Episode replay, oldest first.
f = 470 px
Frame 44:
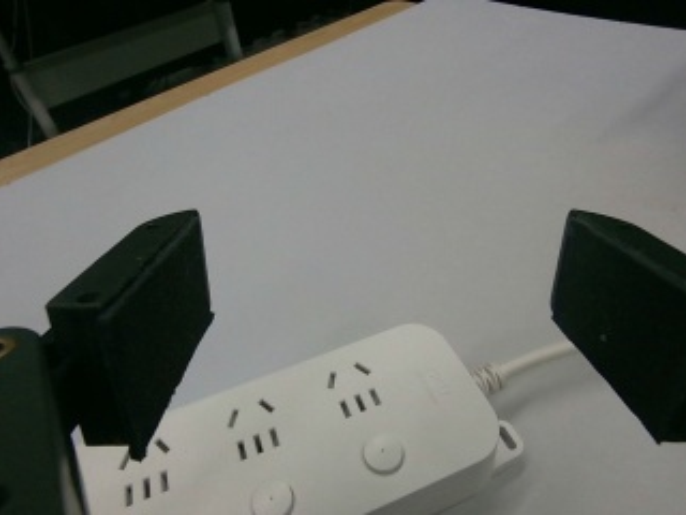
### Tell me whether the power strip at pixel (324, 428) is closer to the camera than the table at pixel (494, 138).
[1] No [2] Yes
2

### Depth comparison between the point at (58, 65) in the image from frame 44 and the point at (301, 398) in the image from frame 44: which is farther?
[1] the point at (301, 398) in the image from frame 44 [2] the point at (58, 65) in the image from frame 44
2

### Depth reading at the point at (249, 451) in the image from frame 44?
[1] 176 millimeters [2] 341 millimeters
1

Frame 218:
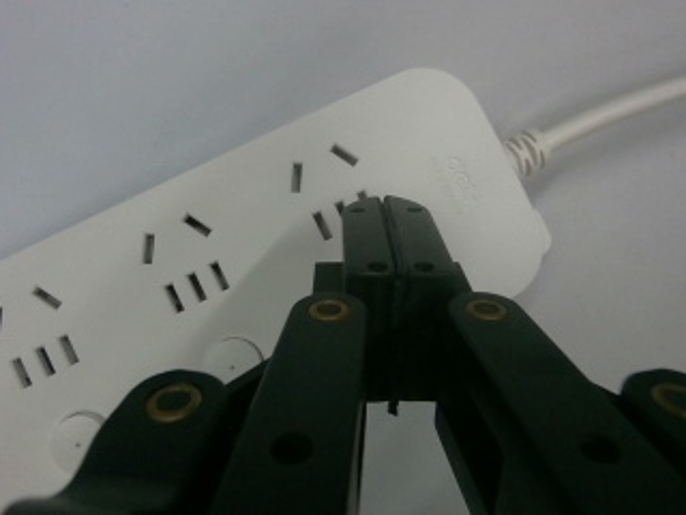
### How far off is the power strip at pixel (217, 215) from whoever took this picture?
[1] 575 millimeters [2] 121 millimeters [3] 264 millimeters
2

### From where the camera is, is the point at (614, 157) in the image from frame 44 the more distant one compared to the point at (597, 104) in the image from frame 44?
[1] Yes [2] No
2

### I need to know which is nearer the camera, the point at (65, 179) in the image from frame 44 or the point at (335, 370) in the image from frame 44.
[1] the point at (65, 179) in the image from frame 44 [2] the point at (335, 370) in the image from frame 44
2

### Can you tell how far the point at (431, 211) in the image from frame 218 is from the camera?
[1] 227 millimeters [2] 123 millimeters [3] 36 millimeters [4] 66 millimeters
2

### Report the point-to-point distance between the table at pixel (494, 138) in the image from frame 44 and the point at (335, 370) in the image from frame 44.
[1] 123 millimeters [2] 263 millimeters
2

